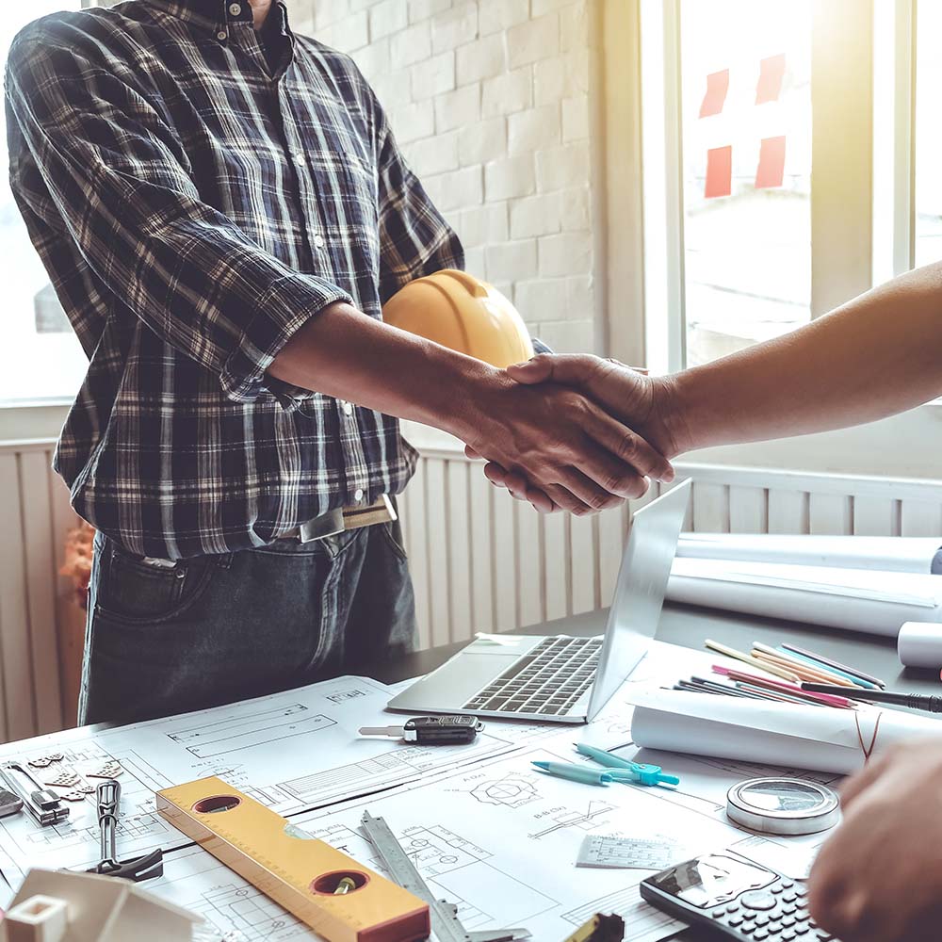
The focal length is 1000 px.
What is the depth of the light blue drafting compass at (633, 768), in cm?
85.8
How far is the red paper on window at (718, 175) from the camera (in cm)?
223.4
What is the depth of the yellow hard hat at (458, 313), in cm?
139.0
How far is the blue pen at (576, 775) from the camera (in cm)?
85.9
